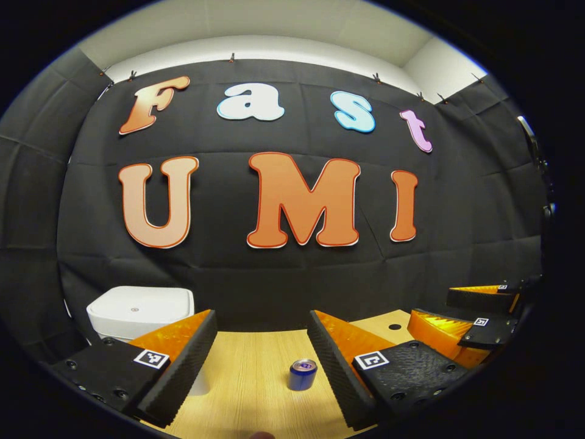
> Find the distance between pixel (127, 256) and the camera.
48.9 cm from the camera.
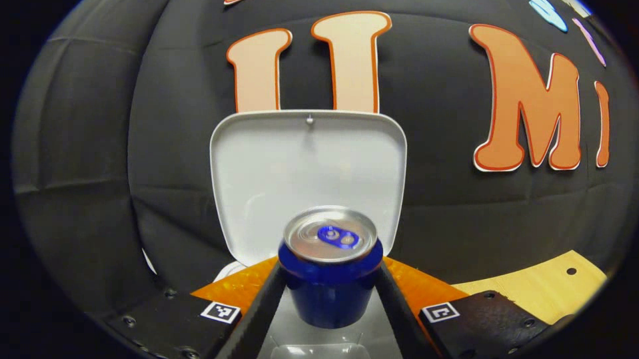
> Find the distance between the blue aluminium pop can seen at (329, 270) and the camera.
9.9 cm from the camera.
